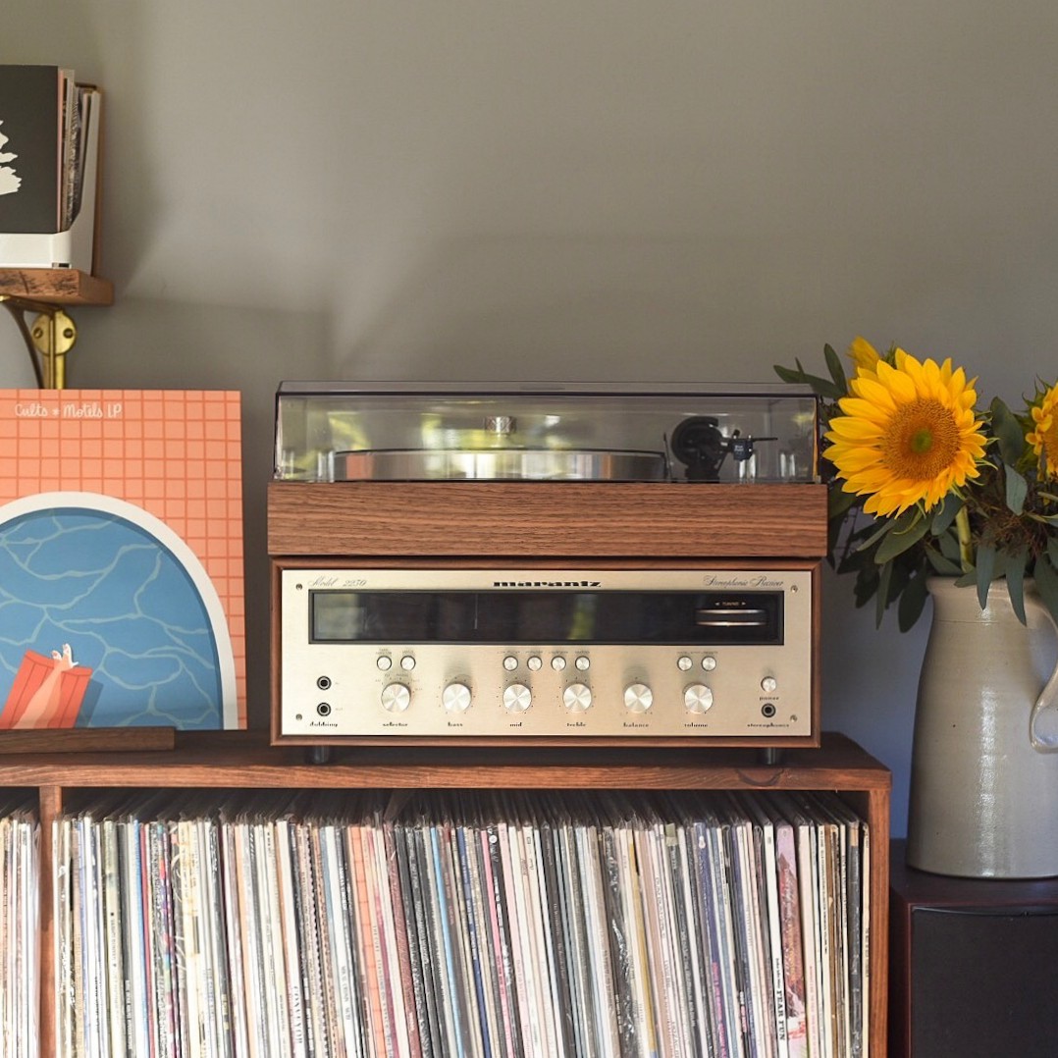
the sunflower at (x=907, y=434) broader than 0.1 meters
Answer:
yes
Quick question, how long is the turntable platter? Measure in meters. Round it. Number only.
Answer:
0.3
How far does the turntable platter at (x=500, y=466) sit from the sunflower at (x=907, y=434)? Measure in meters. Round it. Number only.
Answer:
0.3
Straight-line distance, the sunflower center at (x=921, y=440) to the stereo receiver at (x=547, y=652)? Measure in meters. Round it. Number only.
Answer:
0.4
